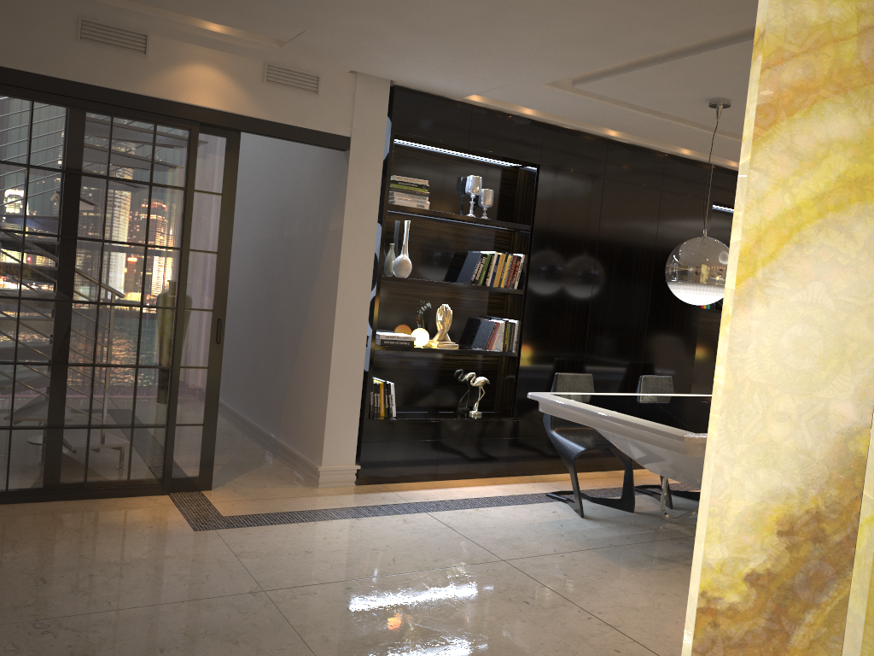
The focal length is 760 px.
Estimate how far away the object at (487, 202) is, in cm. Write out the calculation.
Endpoints: (487, 188), (484, 219)
Real size ≈ 22.1 cm
Apparent size = √((487 − 484)² + (219 − 188)²) = 31 px
Distance from the camera = focal length × real size ÷ apparent size = 760 × 22.1 ÷ 31 = 541.8 cm
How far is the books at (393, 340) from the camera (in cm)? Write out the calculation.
Endpoints: (376, 338), (414, 340)
Real size ≈ 26.3 cm
Apparent size = √((414 − 376)² + (340 − 338)²) = 38 px
Distance from the camera = focal length × real size ÷ apparent size = 760 × 26.3 ÷ 38 = 526.0 cm
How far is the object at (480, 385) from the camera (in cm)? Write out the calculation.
Endpoints: (479, 376), (479, 417)
Real size ≈ 30.7 cm
Apparent size = 417 − 376 = 41 px
Distance from the camera = focal length × real size ÷ apparent size = 760 × 30.7 ÷ 41 = 569.1 cm
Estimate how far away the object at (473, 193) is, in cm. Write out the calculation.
Endpoints: (474, 175), (469, 216)
Real size ≈ 30.1 cm
Apparent size = √((474 − 469)² + (216 − 175)²) = 41 px
Distance from the camera = focal length × real size ÷ apparent size = 760 × 30.1 ÷ 41 = 558.0 cm
